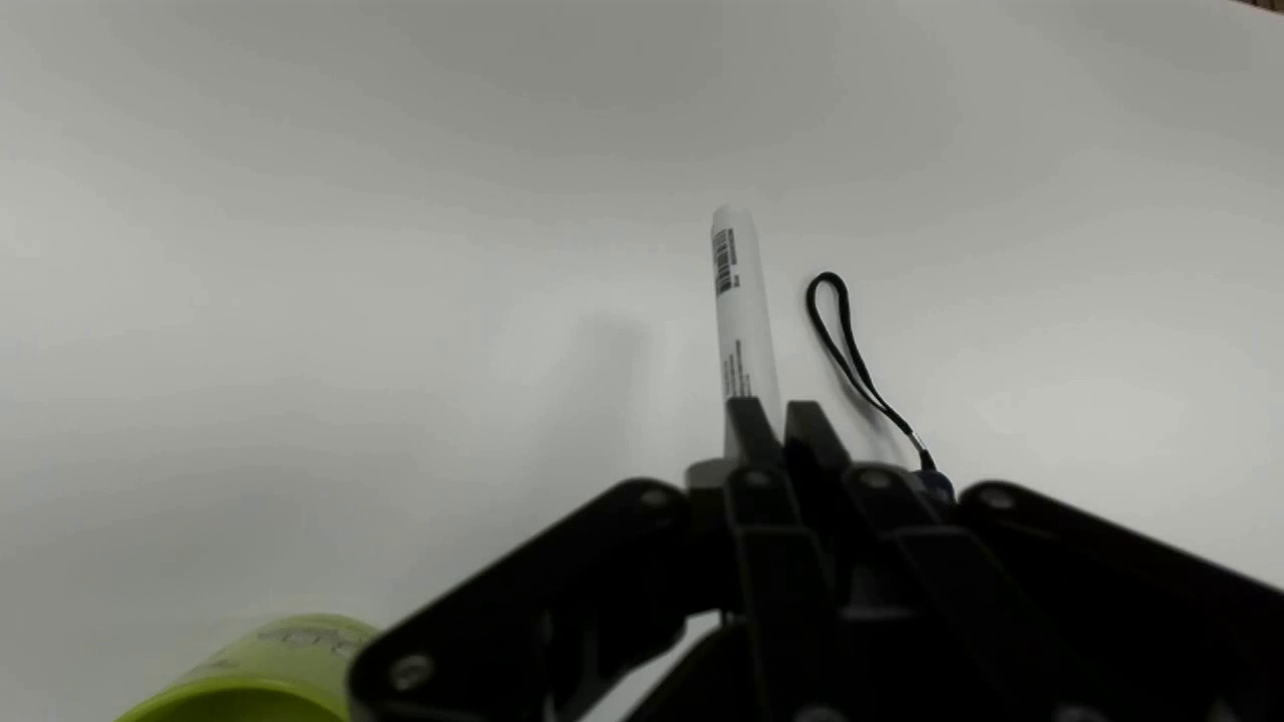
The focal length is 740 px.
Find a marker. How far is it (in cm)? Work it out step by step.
Position in the image: (746, 349)
Edge pixels: (717, 326), (768, 318)
Apparent size = √((768 − 717)² + (326 − 318)²) = 52 px
Physical size ≈ 1.4 cm
Depth = focal length × physical size ÷ apparent size = 740 × 1.4 ÷ 52 = 19.9 cm
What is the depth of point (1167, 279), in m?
0.397
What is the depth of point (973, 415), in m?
0.356
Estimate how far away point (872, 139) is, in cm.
36.8
